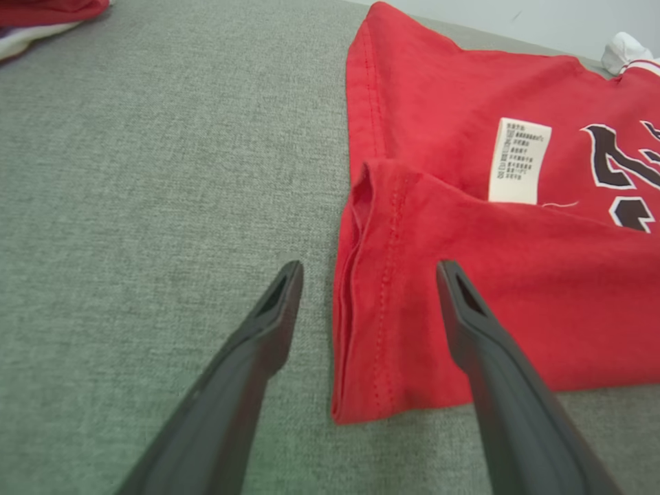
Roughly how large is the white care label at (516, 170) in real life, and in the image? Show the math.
Actual size ≈ 3.1 cm
Endpoints: (510, 202), (526, 121)
Size in pixels = √((526 - 510)² + (202 - 121)²) = 83 px
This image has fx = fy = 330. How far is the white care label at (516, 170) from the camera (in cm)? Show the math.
Distance = focal length · actual size / size in pixels = 330 · 3.1 / 83 = 12.3 cm
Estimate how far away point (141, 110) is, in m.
0.142
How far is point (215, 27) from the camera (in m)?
0.199
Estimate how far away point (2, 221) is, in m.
0.104
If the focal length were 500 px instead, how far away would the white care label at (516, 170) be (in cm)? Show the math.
Distance = focal length · actual size / size in pixels = 500 · 3.1 / 83 = 18.7 cm
